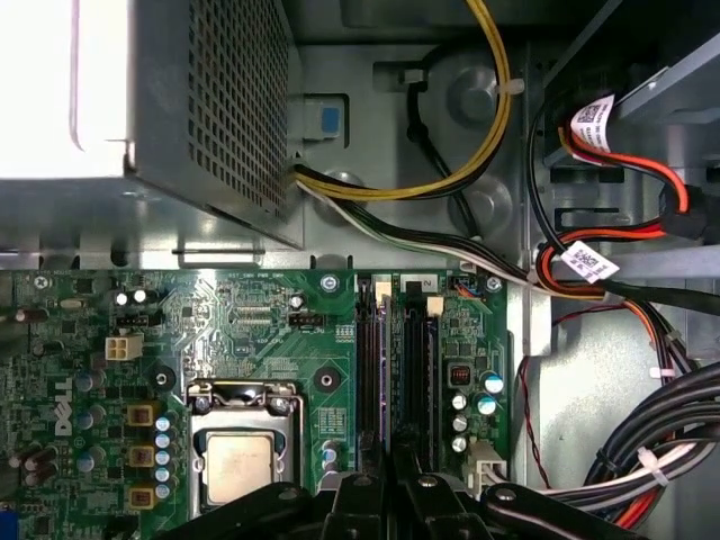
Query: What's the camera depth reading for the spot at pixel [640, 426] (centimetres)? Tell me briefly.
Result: 14.7 centimeters from the camera.
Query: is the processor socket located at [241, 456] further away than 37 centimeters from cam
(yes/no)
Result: no
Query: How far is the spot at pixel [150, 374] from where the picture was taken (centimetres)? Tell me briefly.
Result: 20.1 centimeters.
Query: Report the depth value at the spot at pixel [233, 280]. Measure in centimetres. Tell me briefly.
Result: 20.2 centimeters from the camera.
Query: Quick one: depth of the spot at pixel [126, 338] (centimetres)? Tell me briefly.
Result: I'd estimate 19.1 centimeters.
